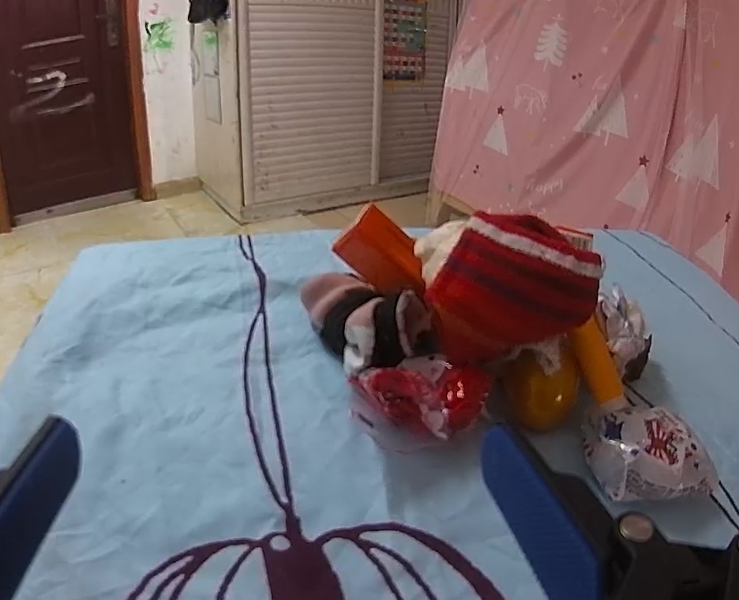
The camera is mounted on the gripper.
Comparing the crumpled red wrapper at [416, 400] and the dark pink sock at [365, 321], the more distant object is the dark pink sock.
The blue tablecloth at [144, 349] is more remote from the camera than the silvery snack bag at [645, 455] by 7 centimeters.
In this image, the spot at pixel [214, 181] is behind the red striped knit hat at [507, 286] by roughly 218 centimeters.
